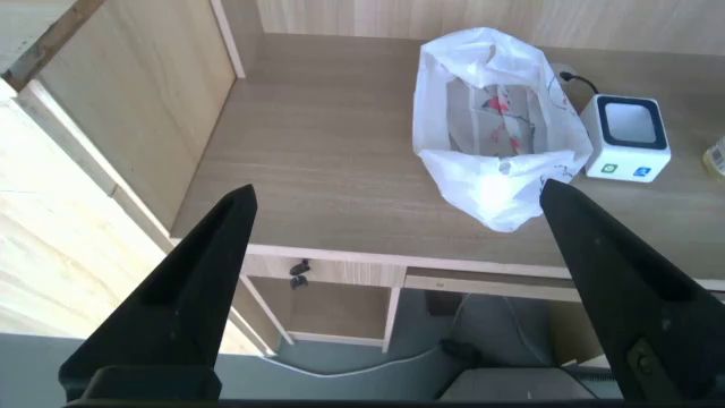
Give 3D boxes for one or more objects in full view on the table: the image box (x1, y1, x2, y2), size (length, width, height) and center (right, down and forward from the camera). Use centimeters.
1. white plastic bag: [413, 28, 592, 232]; [30.2, 23.5, 11.6]; [18.4, -11.3, 53.8] cm

